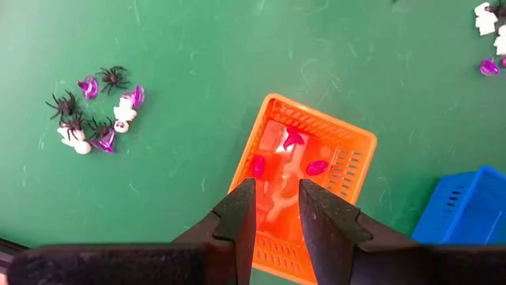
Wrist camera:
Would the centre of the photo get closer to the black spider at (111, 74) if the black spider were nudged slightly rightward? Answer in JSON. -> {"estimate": "yes"}
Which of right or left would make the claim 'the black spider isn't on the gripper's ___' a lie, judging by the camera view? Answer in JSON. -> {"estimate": "left"}
